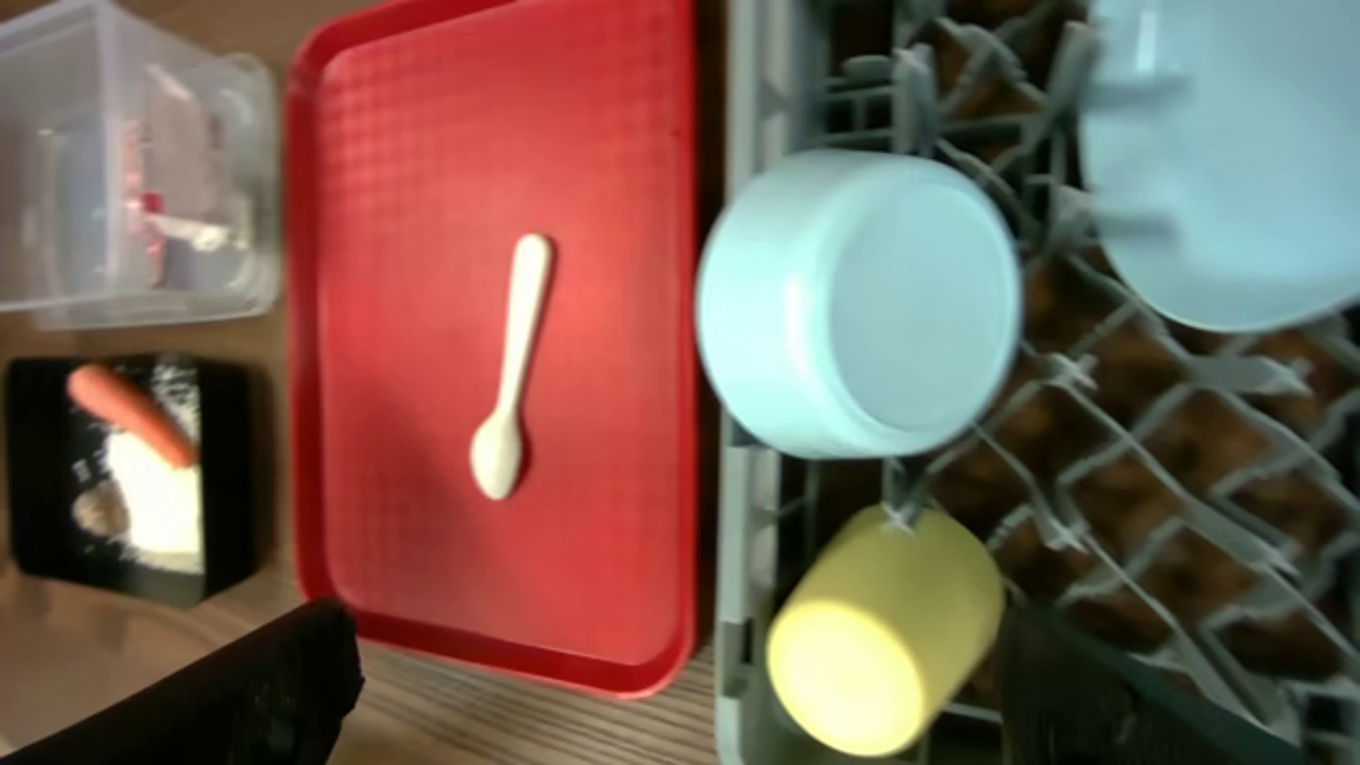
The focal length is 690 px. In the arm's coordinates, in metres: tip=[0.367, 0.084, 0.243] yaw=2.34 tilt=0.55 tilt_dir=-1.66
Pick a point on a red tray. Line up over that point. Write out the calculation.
Red tray: at (494, 115)
Where the gripper would land: (872, 447)
Error right in the picture ~ -0.222 m
Error up in the picture ~ 0.187 m
Picture right, in the arm's axes = (cos(yaw), sin(yaw)) = (cos(2.34), sin(2.34)) = (-0.696, 0.718)
Picture up, in the arm's axes = (-sin(yaw), cos(yaw)) = (-0.718, -0.696)
Move = error right * picture right + error up * picture up = -0.222 * (-0.696, 0.718) + 0.187 * (-0.718, -0.696) = (0.020, -0.290) m
New position = tip + move = (0.367, 0.084) + (0.020, -0.290) = (0.387, -0.206) m
Length of the move = sqrt(0.020**2 + (-0.290)**2) = 0.291 m
Lined up before the move (within 0.02 m)? 0.291 >= 0.02, so no
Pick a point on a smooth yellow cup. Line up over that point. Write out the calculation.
Smooth yellow cup: at (885, 627)
Where the gripper would land: (872, 447)
Error right in the picture ~ 0.016 m
Error up in the picture ~ -0.048 m
Picture right, in the arm's axes = (cos(yaw), sin(yaw)) = (cos(2.34), sin(2.34)) = (-0.696, 0.718)
Picture up, in the arm's axes = (-sin(yaw), cos(yaw)) = (-0.718, -0.696)
Move = error right * picture right + error up * picture up = 0.016 * (-0.696, 0.718) + (-0.048) * (-0.718, -0.696) = (0.023, 0.045) m
New position = tip + move = (0.367, 0.084) + (0.023, 0.045) = (0.390, 0.129) m
Length of the move = sqrt(0.023**2 + 0.045**2) = 0.051 m
Lined up before the move (within 0.02 m)? 0.051 >= 0.02, so no
